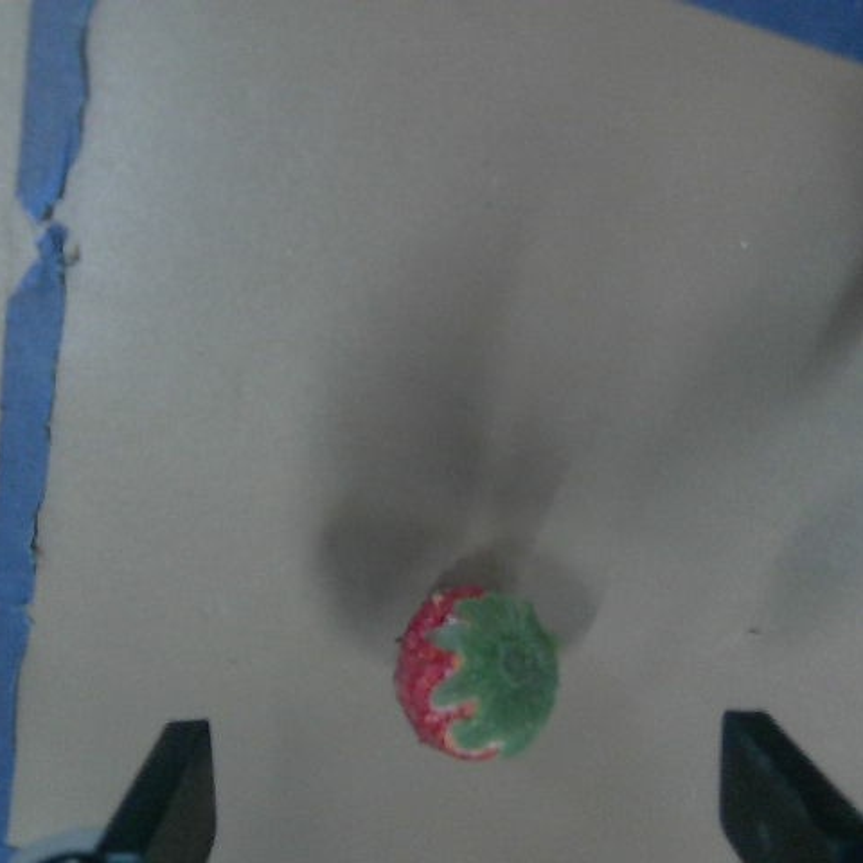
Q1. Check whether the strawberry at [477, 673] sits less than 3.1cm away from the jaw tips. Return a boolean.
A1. true

